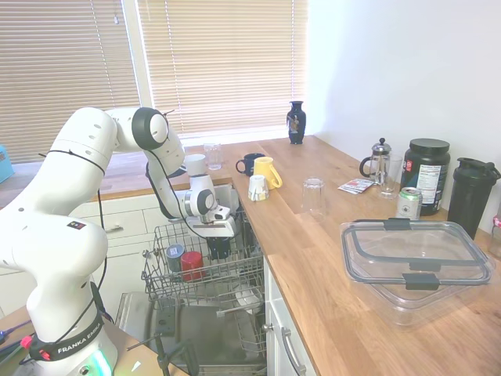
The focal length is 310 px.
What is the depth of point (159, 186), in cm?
98.9
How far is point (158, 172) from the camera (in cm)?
92.3
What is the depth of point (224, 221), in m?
1.15
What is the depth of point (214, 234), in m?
1.20
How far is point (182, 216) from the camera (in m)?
1.07
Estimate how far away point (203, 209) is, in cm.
104.9
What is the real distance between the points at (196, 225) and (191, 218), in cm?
3.8
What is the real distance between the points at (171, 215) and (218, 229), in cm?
20.2
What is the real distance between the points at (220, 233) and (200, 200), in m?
0.21
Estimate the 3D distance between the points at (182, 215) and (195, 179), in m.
0.14
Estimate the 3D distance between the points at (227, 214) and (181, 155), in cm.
34.8
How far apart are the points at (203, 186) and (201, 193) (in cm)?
4.8
